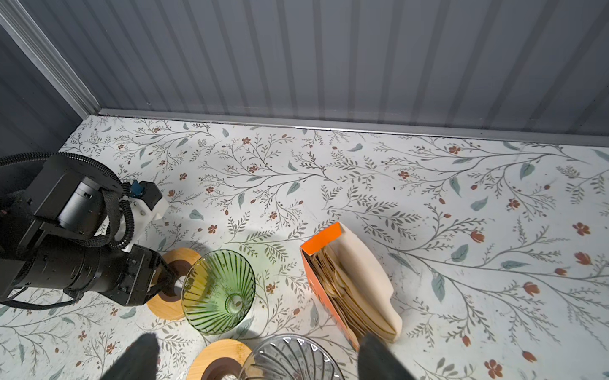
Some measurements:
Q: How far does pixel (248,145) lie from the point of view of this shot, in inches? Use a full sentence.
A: Pixel (248,145) sits 22.4 in from the camera.
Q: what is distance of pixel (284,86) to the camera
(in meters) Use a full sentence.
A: Along the camera's viewing axis, pixel (284,86) is 0.567 m out.
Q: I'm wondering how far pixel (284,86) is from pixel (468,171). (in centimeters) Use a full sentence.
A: From pixel (468,171) to pixel (284,86) it is 34.4 cm.
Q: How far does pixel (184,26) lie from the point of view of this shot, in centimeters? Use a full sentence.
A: Pixel (184,26) appears at a camera distance of 50.0 cm.
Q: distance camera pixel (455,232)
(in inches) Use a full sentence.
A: From the viewpoint of this photo, pixel (455,232) is 17.2 in away.
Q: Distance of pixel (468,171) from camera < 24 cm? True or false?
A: false
